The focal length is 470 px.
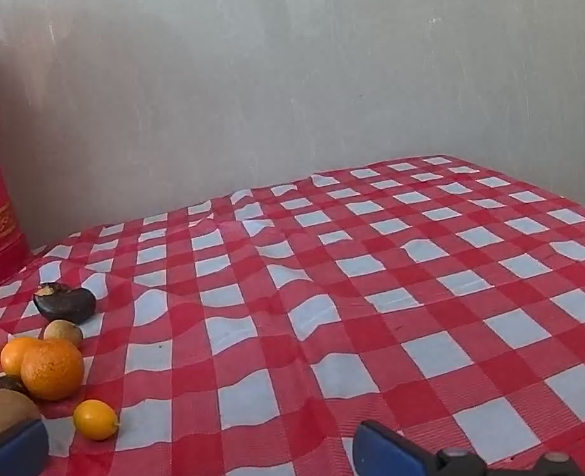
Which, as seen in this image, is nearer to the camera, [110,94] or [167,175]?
[110,94]

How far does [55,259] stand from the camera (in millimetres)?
461

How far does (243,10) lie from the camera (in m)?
0.560

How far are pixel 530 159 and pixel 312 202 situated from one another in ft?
1.465

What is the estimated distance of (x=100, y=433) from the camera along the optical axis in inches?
8.03

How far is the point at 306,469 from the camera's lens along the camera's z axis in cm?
17.8

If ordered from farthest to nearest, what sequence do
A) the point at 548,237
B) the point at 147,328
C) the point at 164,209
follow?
the point at 164,209 > the point at 548,237 > the point at 147,328

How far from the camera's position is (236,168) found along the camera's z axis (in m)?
0.616

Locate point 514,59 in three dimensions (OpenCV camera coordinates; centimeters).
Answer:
(36.9, -29.7, 66.8)

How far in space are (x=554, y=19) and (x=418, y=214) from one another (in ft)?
1.802

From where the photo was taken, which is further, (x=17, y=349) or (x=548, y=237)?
(x=548, y=237)

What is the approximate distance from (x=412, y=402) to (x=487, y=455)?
0.048 metres

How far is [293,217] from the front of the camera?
48.7 cm

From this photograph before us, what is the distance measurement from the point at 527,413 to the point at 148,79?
543mm

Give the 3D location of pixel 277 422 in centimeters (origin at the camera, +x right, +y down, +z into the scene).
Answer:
(-0.5, 8.6, 20.9)

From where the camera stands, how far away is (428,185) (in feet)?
1.727

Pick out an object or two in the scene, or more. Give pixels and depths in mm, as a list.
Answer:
- cloth [403,294]: 310 mm

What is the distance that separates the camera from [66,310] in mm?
324
